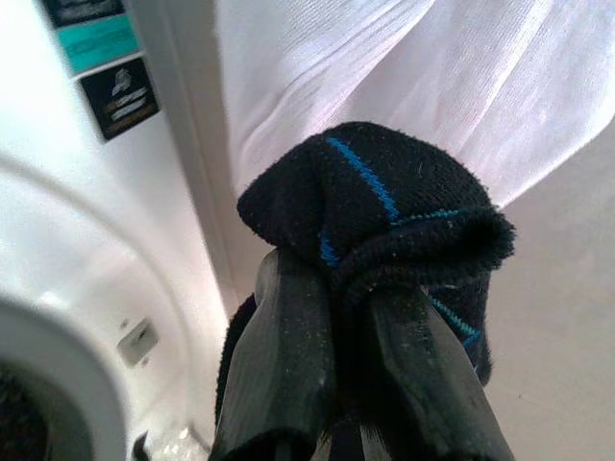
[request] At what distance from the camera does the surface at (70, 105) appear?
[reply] 19.7cm
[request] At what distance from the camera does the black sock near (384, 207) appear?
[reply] 6.6cm
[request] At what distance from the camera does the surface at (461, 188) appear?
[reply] 6.8cm
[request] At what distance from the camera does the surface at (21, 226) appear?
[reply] 20.3cm
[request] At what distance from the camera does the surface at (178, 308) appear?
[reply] 31.6cm
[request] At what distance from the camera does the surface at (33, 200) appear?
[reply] 20.2cm
